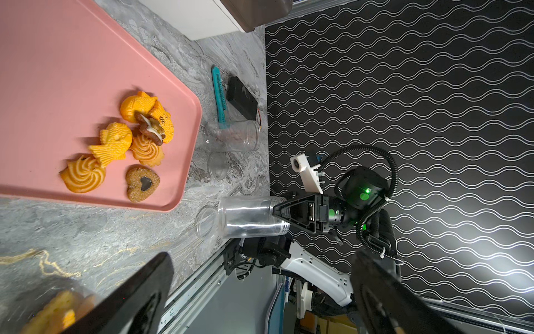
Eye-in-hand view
To group a napkin with the pink tray located at x=75, y=64, which side of the photo, left or right, should it be placed on?
Left.

Which way, left or right, should the brown heart cookie located at x=141, y=179 be pushed, as seen from the camera, to bring it to the middle of the picture?
Right.

If you stood beside the camera facing the same way as the lens, which side is the brown heart cookie located at x=141, y=179 on, right or left?
Left.

Which side of the frame should the arm head for if it wants to touch the pink tray located at x=75, y=64: left or right?
Left.

